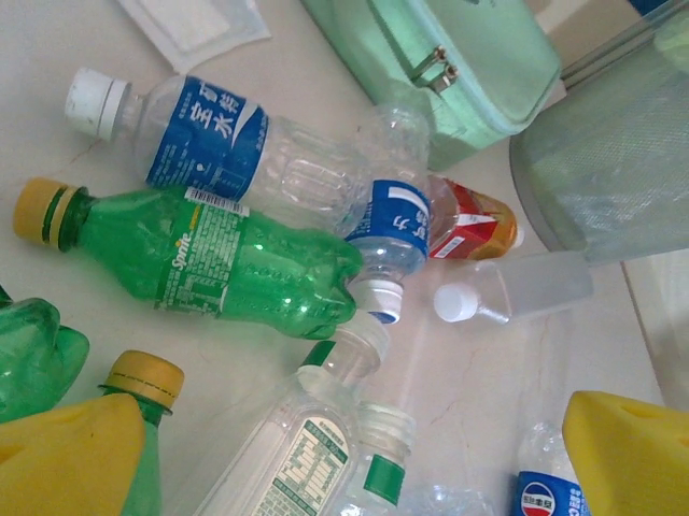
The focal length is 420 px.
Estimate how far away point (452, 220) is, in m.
0.313
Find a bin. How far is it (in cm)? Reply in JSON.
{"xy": [613, 161], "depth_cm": 42.5}
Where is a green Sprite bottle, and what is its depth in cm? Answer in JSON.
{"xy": [237, 263], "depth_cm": 19.5}
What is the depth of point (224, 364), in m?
0.238
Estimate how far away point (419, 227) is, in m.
0.277
